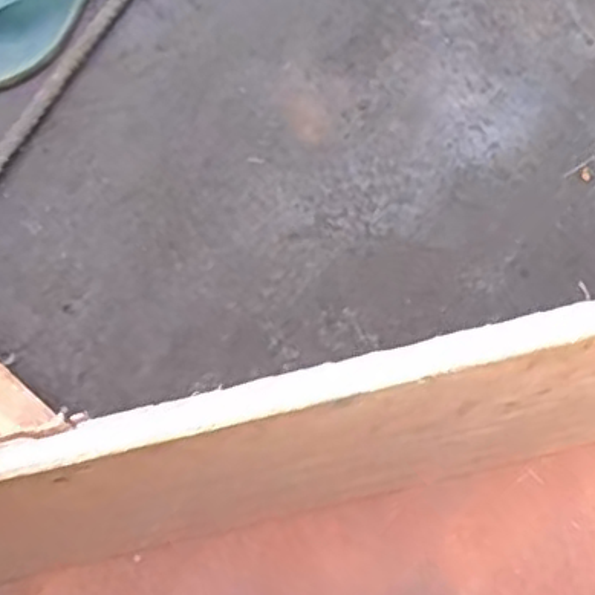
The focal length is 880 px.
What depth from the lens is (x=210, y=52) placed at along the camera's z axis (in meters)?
0.869

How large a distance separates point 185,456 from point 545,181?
1.607 ft

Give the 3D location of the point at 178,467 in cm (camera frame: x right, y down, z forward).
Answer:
(-5.7, 8.2, 42.6)

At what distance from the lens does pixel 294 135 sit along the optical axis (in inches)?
32.30

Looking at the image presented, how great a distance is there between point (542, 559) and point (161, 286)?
1.289 feet

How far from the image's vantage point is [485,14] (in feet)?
2.772

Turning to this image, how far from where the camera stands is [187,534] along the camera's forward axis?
605 millimetres

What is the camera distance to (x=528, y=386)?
42.3 cm

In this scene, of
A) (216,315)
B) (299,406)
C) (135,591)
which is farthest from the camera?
(216,315)

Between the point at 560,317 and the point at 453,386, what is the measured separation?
0.190ft

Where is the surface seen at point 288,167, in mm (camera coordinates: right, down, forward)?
(-7, -118, 811)

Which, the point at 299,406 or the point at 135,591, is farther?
the point at 135,591

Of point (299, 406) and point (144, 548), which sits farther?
point (144, 548)

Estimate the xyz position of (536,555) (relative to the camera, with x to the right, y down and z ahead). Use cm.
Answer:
(16.2, 17.5, 58.0)

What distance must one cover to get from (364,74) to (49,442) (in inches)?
21.93

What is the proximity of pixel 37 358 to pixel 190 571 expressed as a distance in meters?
0.264

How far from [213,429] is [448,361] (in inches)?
4.21

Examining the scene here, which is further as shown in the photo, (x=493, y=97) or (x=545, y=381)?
(x=493, y=97)

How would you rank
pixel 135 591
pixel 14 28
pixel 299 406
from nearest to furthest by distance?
pixel 299 406, pixel 135 591, pixel 14 28

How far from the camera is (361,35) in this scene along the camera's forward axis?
85.7 cm

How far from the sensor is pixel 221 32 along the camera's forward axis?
0.877 metres

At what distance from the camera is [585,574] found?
574 millimetres

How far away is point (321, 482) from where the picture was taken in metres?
0.524
